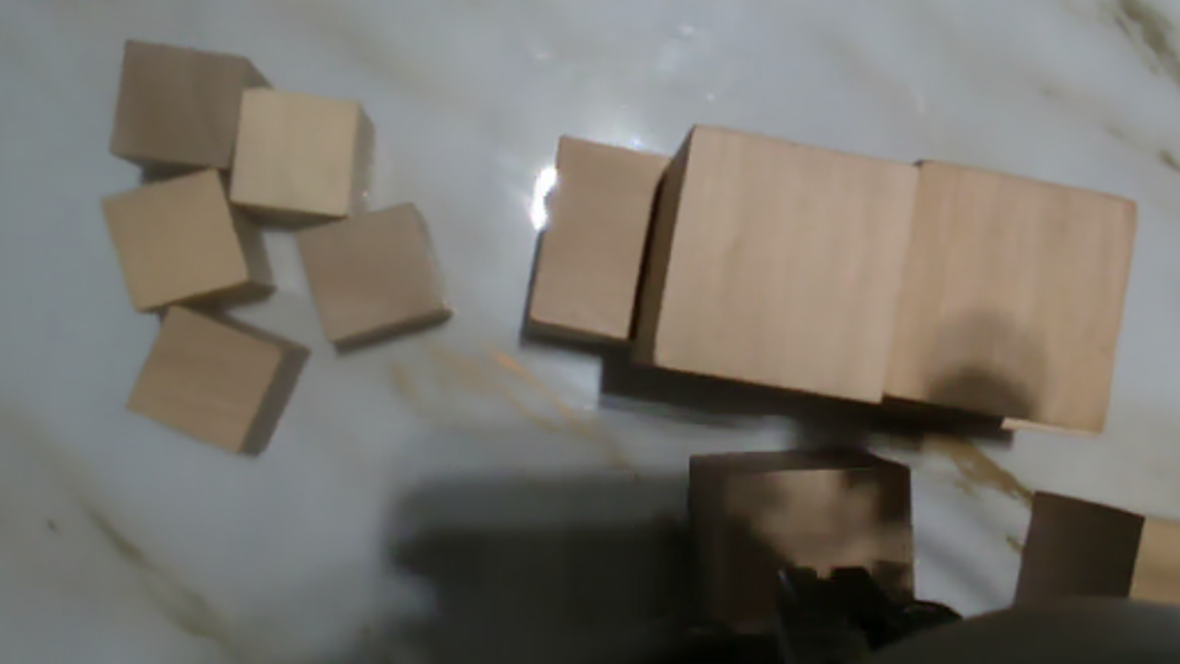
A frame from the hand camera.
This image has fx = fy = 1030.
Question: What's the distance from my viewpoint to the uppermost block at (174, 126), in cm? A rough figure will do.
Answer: 26 centimeters

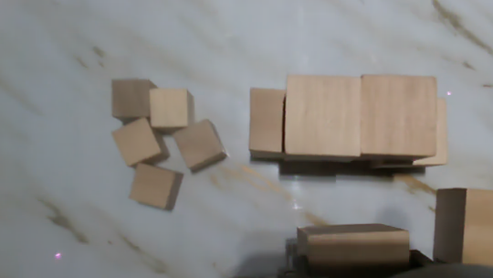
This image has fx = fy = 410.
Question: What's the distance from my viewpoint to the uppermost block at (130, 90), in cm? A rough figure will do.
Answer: 33 centimeters

